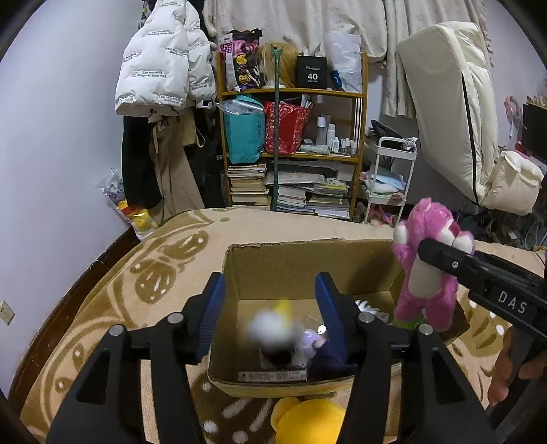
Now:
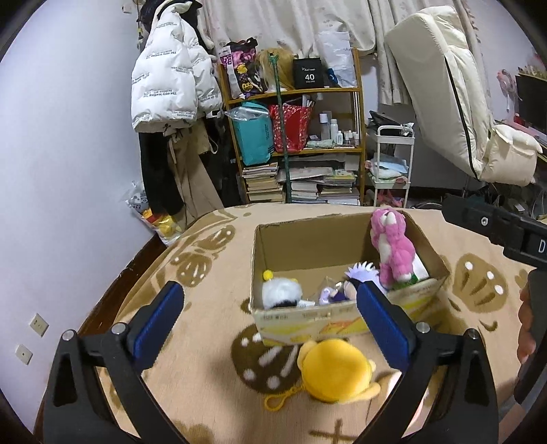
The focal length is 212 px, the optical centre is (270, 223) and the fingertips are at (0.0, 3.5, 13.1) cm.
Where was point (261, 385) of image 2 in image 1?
[225, 439]
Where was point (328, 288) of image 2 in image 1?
[310, 330]
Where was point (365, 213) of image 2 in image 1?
[369, 240]
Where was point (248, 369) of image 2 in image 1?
[209, 420]
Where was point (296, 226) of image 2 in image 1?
[282, 250]
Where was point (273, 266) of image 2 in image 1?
[249, 295]
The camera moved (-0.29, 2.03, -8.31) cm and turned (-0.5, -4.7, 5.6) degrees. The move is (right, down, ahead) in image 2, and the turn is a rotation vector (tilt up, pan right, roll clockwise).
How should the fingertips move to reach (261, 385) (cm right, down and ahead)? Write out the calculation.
Match in image 1: (225, 439)
Lens distortion: too large to triangulate
Depth by eye: about 21.7 cm
Right of the camera: about -1.1 cm
Down from the camera: about 21.3 cm
From the fingertips = (right, down, depth) - fingertips = (-1.1, 21.3, 21.7) - (0.0, 3.5, 13.1) = (-1.1, 17.8, 8.6) cm
Between the fingers? no
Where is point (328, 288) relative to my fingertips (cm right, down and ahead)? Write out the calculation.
Match in image 1: (310, 330)
Lens distortion: too large to triangulate
Depth by eye: about 31.4 cm
Right of the camera: about 9.2 cm
Down from the camera: about 10.3 cm
From the fingertips = (right, down, depth) - fingertips = (9.2, 10.3, 31.4) - (0.0, 3.5, 13.1) = (9.2, 6.8, 18.3) cm
Between the fingers? no
